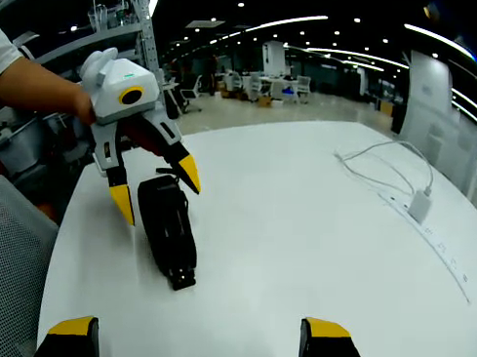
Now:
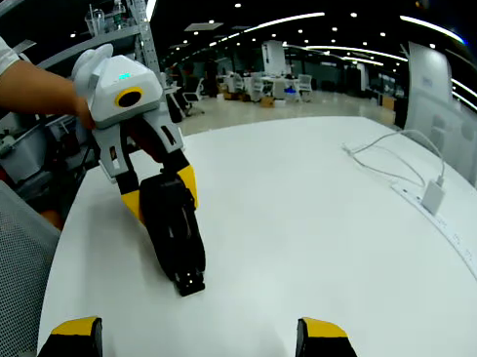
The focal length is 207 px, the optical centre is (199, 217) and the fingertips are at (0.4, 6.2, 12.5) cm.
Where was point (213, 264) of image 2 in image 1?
[204, 262]
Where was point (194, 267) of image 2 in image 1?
[187, 264]
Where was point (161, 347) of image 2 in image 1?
[154, 340]
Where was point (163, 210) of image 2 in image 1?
[159, 211]
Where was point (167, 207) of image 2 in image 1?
[163, 208]
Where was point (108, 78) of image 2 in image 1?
[114, 77]
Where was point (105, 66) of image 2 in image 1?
[111, 67]
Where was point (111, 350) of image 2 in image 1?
[107, 347]
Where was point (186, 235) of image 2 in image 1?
[180, 234]
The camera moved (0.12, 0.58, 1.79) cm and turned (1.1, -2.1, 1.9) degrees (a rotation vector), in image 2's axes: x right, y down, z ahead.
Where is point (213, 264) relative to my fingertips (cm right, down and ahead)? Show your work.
Match in image 1: (204, 262)
Lens distortion: small
Corrected for the turn = (204, 262) rotated by (-1.1, 2.1, -1.9) degrees = (213, 266)
Shift in y = 266 − 264 = 2 px, too small to triangulate
Estimated depth ≈ 20.5 cm
Right of the camera = (x − centre x) × depth / focal length = (213 − 199) × 20.5 / 207 = 1.4 cm
Down from the camera = (y − centre y) × depth / focal length = (264 − 217) × 20.5 / 207 = 4.7 cm
From the fingertips = (right, down, depth) − fingertips = (1.4, 4.7, 20.5) − (0.4, 6.2, 12.5) = (1.0, -1.5, 8.0) cm
Between the fingers? no
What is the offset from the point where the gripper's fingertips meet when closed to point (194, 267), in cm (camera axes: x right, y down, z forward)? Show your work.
Match in image 1: (187, 264)
Lens distortion: small
Corrected for the turn = (187, 264) rotated by (-1.1, 2.1, -1.9) degrees = (196, 268)
Shift in x = 196 − 194 = 2 px, too small to triangulate
Estimated depth ≈ 18.4 cm
Right of the camera ≈ -0.4 cm
Down from the camera ≈ 4.6 cm
From the fingertips = (right, down, depth) − fingertips = (-0.4, 4.6, 18.4) − (0.4, 6.2, 12.5) = (-0.8, -1.6, 5.9) cm
Between the fingers? no
